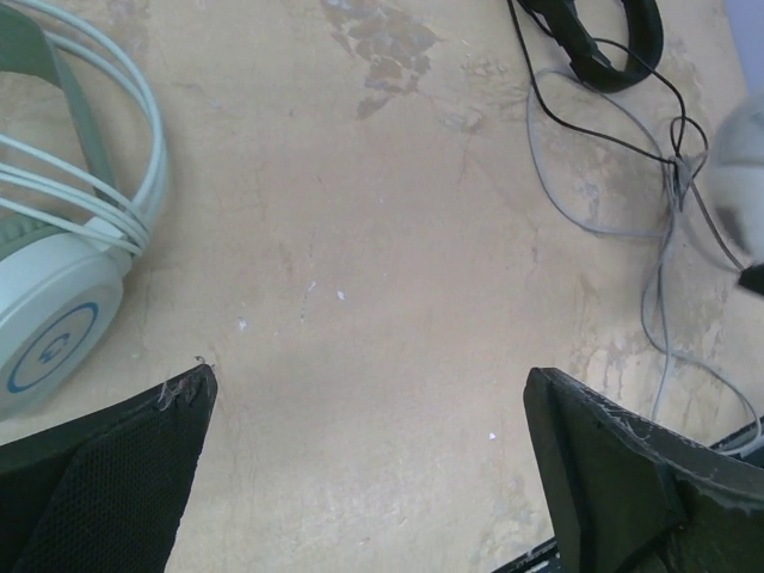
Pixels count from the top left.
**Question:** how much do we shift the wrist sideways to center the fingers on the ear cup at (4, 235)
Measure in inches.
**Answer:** Looks like 6.2in to the left.

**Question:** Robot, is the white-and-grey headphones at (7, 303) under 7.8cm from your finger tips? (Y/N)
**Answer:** N.

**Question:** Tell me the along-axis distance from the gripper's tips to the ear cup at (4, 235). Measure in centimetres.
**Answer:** Around 7.6cm forward.

